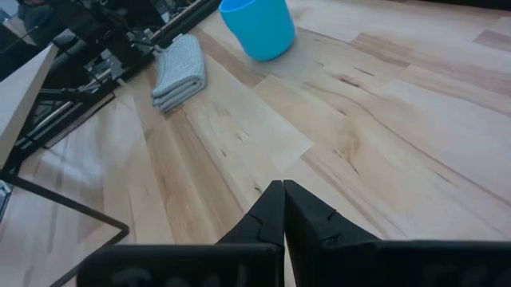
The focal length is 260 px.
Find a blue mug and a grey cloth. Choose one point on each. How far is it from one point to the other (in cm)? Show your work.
Blue mug: at (258, 20), depth ≈ 33.5 cm
Grey cloth: at (180, 60), depth ≈ 50.2 cm
Gap across the image ≈ 15.1 cm
Depth gap = 50.2 − 33.5 = 16.7 cm
Total distance = √(gap across the image² + depth gap²) = √(15.1² + 16.7²) = 22.5 cm
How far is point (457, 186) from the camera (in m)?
0.184
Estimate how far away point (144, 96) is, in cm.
52.5
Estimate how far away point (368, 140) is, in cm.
23.8
